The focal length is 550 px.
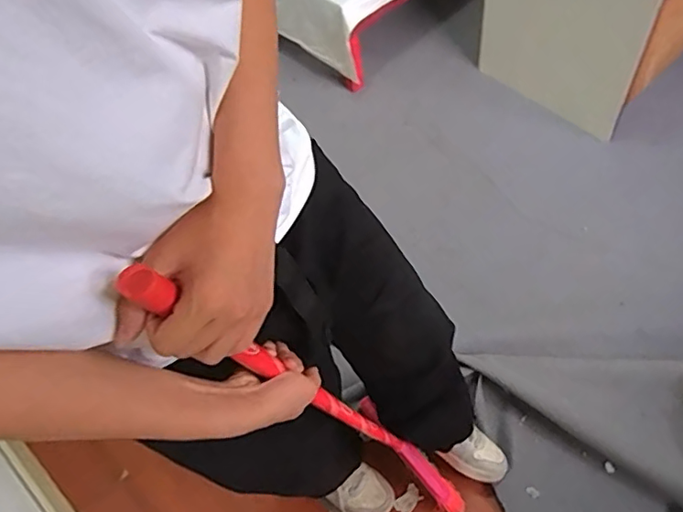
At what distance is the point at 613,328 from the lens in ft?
4.338

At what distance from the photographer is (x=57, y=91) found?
0.931ft

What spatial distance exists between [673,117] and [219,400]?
6.451 feet

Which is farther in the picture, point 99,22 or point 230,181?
point 230,181

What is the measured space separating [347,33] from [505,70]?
21.86 inches

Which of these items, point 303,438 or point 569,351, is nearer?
point 303,438

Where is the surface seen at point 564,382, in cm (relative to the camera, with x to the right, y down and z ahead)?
(53.9, 30.5, 126.0)

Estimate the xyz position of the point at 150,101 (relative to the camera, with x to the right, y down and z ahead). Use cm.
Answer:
(-10.5, -8.9, 33.2)

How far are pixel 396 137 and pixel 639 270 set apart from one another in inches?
34.34

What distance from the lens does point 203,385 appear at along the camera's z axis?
1.721 ft

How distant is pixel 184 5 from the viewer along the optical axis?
1.142 ft

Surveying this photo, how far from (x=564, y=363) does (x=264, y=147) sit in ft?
3.639

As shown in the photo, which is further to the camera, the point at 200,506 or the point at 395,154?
the point at 395,154

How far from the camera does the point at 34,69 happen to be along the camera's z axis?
0.271m

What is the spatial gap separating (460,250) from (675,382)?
0.666 metres

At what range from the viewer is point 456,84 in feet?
6.129

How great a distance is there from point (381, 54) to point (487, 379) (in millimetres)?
1216

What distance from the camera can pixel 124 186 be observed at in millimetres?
333

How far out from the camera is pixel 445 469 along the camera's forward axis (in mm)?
1232

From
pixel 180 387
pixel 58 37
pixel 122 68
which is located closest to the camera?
pixel 58 37

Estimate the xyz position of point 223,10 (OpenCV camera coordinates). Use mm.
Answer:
(-74, -161, 371)

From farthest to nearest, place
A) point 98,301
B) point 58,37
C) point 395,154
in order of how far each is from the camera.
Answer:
point 395,154, point 98,301, point 58,37

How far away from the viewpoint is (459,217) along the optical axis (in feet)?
5.475
